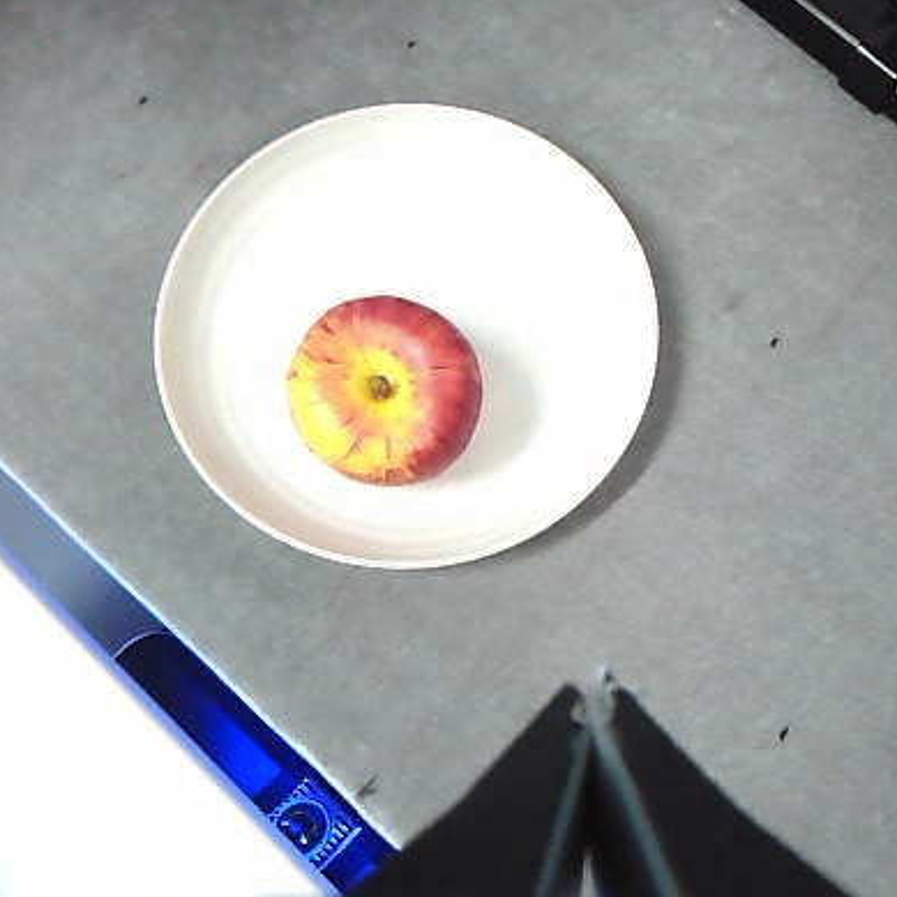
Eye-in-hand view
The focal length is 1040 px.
Of the plate and the apple, which lies nearer to the camera? Answer in JSON.
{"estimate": "apple"}
Estimate the plate's real width, not how big it looks in the image. [meters] Answer in JSON.
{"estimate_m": 0.200}
